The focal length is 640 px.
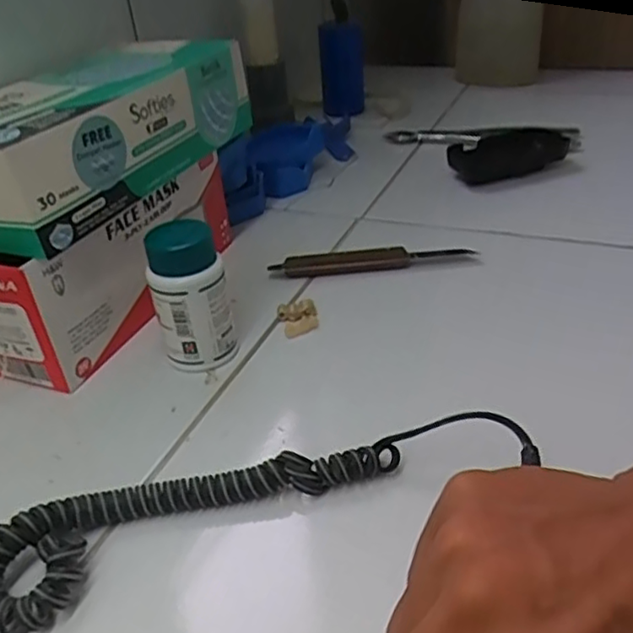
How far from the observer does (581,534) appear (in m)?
0.192

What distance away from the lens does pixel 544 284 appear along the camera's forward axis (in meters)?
0.460

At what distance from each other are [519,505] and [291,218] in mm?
401

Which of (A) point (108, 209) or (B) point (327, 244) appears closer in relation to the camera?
(A) point (108, 209)

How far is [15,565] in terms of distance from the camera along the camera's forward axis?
0.936ft

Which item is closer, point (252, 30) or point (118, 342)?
point (118, 342)

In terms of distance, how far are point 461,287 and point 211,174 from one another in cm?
20.4

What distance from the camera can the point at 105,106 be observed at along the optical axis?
35.1cm

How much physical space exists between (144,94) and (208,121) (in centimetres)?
6.8

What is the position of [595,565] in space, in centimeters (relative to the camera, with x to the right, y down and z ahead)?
(7.9, 7.1, 18.2)

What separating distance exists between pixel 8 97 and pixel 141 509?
0.880ft

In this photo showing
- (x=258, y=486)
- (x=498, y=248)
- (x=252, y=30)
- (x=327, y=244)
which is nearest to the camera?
(x=258, y=486)

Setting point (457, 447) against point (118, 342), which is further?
point (118, 342)

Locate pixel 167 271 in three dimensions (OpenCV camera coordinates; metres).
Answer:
(-0.083, -0.025, 0.358)

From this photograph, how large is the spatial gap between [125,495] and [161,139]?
0.714ft

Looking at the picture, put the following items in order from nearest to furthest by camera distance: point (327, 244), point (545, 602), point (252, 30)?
point (545, 602)
point (327, 244)
point (252, 30)

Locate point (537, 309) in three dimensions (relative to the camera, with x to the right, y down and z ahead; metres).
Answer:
(0.162, -0.005, 0.470)

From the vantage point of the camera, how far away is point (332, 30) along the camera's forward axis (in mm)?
725

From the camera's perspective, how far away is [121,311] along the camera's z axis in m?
0.404

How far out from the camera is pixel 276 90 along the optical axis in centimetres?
66.5

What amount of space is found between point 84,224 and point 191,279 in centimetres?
6.6

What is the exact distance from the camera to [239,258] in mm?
529

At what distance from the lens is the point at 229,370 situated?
15.42 inches
